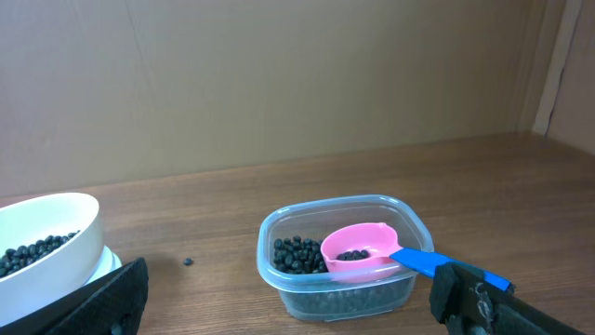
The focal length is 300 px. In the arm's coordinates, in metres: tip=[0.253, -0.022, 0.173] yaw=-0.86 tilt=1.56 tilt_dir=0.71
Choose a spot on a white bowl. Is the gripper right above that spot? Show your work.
White bowl: at (57, 214)
Going straight down, the gripper lands: below the picture
Offset right in the picture ~ -0.309 m
Offset up in the picture ~ 0.236 m
Picture right, in the arm's axes = (cos(yaw), sin(yaw)) = (cos(-0.86), sin(-0.86)) = (0.652, -0.758)
Picture up, in the arm's axes = (-sin(yaw), cos(yaw)) = (0.758, 0.652)
Move = offset right * picture right + offset up * picture up = -0.309 * (0.652, -0.758) + 0.236 * (0.758, 0.652) = (-0.023, 0.388) m
Goal = tip + move = (0.253, -0.022) + (-0.023, 0.388) = (0.230, 0.366) m
Distance to move = sqrt((-0.023)**2 + 0.388**2) = 0.389 m
Lined up (within 0.02 m)? 0.389 >= 0.02, so no
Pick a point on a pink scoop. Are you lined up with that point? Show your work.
Pink scoop: at (373, 237)
Going straight down, the gripper lands: below the picture
Offset right in the picture ~ 0.067 m
Offset up in the picture ~ 0.184 m
Picture right, in the arm's axes = (cos(yaw), sin(yaw)) = (cos(-0.86), sin(-0.86)) = (0.652, -0.758)
Picture up, in the arm's axes = (-sin(yaw), cos(yaw)) = (0.758, 0.652)
Move = offset right * picture right + offset up * picture up = 0.067 * (0.652, -0.758) + 0.184 * (0.758, 0.652) = (0.183, 0.069) m
Goal = tip + move = (0.253, -0.022) + (0.183, 0.069) = (0.436, 0.047) m
Distance to move = sqrt(0.183**2 + 0.069**2) = 0.196 m
Lined up (within 0.02 m)? 0.196 >= 0.02, so no
